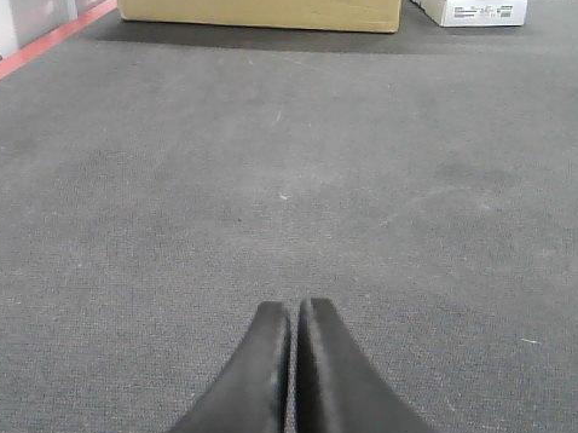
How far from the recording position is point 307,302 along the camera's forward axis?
11.5 cm

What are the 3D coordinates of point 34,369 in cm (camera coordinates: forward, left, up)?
(32.1, 13.3, -8.0)

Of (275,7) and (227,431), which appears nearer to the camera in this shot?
(227,431)

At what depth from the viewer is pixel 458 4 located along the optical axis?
0.960 m

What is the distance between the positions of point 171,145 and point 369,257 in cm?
24.8

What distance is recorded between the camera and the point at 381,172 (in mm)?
521

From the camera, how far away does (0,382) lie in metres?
0.313

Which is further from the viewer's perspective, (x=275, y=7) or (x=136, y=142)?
(x=275, y=7)

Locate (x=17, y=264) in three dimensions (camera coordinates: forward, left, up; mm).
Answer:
(401, 179, -31)

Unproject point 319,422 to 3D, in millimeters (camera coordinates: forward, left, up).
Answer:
(85, -4, -29)

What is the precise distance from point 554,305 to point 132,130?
0.419 m

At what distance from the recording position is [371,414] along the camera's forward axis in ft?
0.259

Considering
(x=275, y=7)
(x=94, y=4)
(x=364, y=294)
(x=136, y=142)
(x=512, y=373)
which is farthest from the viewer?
(x=94, y=4)

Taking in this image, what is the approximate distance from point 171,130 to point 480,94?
36.0 cm

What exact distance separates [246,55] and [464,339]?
0.597 meters

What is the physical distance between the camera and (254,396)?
8.2cm

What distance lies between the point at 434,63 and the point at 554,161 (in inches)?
12.30

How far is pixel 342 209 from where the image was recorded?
465 mm

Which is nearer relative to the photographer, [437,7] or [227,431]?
[227,431]

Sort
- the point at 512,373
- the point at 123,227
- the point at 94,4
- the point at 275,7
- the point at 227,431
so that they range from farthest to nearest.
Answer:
the point at 94,4 → the point at 275,7 → the point at 123,227 → the point at 512,373 → the point at 227,431

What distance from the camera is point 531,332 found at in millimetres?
348

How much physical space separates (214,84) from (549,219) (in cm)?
42.8

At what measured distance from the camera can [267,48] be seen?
0.860 m
